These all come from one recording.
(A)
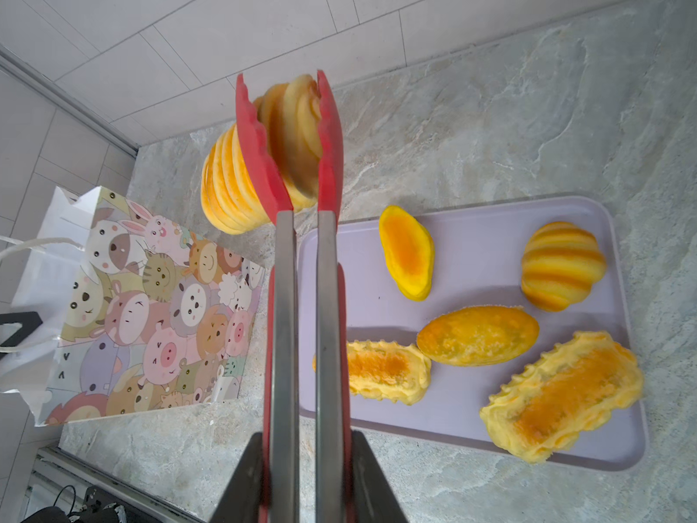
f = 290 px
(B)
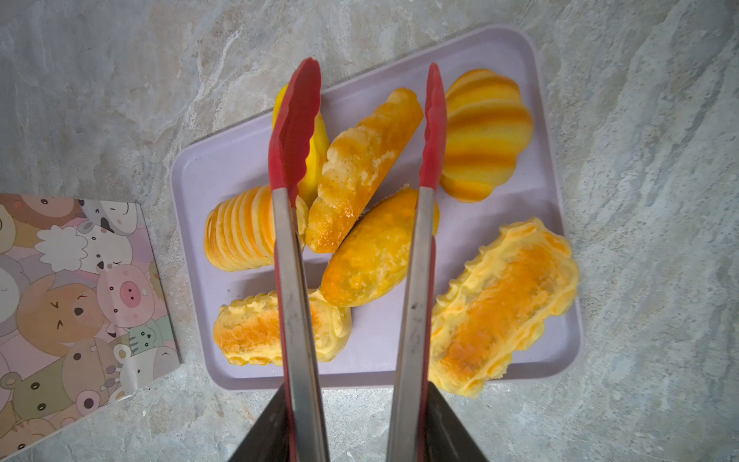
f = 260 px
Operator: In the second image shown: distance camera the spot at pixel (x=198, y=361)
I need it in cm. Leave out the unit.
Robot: 33.1
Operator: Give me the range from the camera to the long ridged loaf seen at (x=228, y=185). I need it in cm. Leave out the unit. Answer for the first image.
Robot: 14.4
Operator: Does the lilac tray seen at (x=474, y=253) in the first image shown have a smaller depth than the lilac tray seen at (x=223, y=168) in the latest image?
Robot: no
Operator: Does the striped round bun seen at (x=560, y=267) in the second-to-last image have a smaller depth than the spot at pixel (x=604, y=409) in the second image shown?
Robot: no
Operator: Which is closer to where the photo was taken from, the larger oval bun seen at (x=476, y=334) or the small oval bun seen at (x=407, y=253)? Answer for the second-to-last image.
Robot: larger oval bun
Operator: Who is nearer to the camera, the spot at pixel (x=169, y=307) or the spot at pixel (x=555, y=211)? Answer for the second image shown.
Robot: spot at pixel (x=555, y=211)
